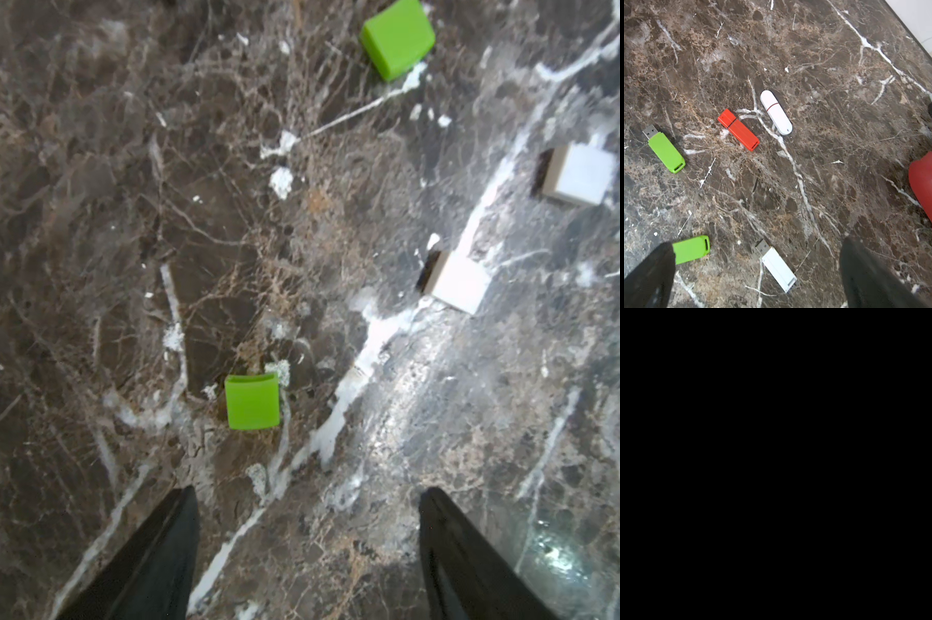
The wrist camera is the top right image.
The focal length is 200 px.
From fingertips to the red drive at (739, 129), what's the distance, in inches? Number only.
6.3
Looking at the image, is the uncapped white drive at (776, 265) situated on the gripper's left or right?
right
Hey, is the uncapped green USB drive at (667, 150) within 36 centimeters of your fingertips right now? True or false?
True.
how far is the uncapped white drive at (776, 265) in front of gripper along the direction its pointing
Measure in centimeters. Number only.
7.5
